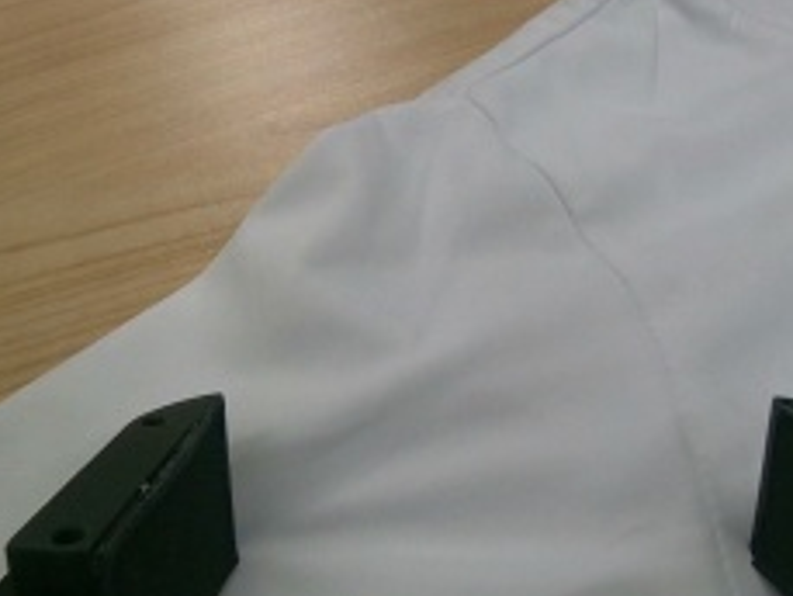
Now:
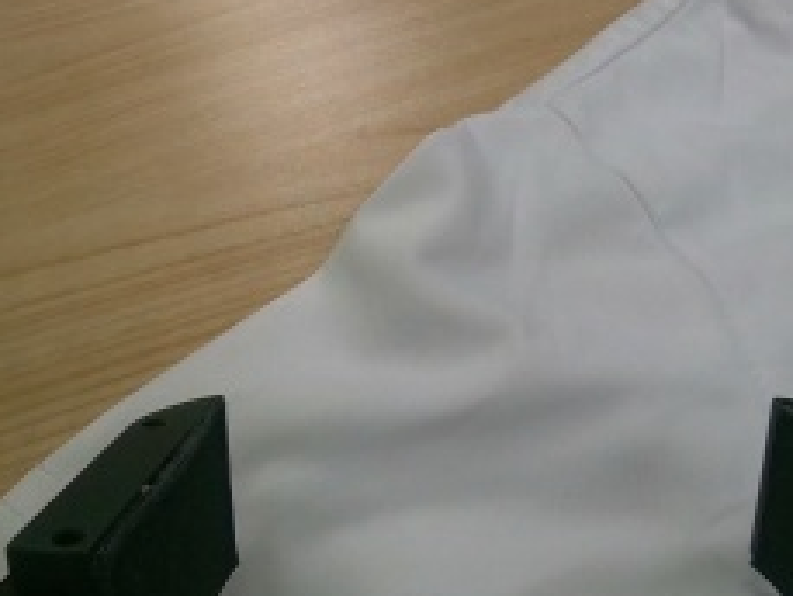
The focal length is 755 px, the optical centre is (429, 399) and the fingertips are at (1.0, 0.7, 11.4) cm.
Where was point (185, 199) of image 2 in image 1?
[79, 199]
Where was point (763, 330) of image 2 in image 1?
[688, 331]
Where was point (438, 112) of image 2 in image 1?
[355, 105]
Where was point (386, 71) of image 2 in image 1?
[302, 62]
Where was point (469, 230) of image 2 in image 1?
[364, 231]
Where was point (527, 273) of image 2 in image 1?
[433, 273]
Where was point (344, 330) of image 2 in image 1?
[220, 342]
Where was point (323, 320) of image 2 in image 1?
[207, 330]
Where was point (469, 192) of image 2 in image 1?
[364, 190]
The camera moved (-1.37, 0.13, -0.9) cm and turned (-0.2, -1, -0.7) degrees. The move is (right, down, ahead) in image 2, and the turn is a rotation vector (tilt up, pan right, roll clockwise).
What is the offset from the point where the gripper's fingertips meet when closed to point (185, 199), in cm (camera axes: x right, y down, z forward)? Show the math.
In image 1: (79, 199)
Lens distortion: small
Corrected for the turn = (79, 199) rotated by (0.2, 1, 0.7) degrees = (97, 194)
Parallax in x = 97 − 185 = -88 px
Pixels from centre = 97 − 429 = -332 px
Depth = (focal length × move right − pixels from centre × move ahead) / parallax = (755 × (-1.37) − (-332) × (-0.9)) / (-88) = (-1034.35 − 298.8) / (-88) = -1333.15 / (-88) = 15.1 cm
Right of the camera = (x − centre x) × depth / focal length = (185 − 429) × 15.1 / 755 = -4.9 cm
Down from the camera = (y − centre y) × depth / focal length = (199 − 399) × 15.1 / 755 = -4.0 cm
Offset = (right, down, depth) − fingertips = (-4.9, -4.0, 15.1) − (1.0, 0.7, 11.4) = (-5.9, -4.7, 3.7) cm
If I closed now, would that point be between the fingertips? no
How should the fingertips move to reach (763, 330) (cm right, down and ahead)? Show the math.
In image 1: (688, 331)
Lens distortion: small
Corrected for the turn = (688, 331) rotated by (0.2, 1, 0.7) degrees = (704, 331)
Parallax in x = 704 − 763 = -59 px
Pixels from centre = 704 − 429 = 275 px
Depth = (focal length × move right − pixels from centre × move ahead) / parallax = (755 × (-1.37) − 275 × (-0.9)) / (-59) = (-1034.35 − (-247.5)) / (-59) = -786.85 / (-59) = 13.3 cm
Right of the camera = (x − centre x) × depth / focal length = (763 − 429) × 13.3 / 755 = 5.9 cm
Down from the camera = (y − centre y) × depth / focal length = (330 − 399) × 13.3 / 755 = -1.2 cm
Offset = (right, down, depth) − fingertips = (5.9, -1.2, 13.3) − (1.0, 0.7, 11.4) = (4.9, -1.9, 1.9) cm
If I closed now, would that point be between the fingertips? no
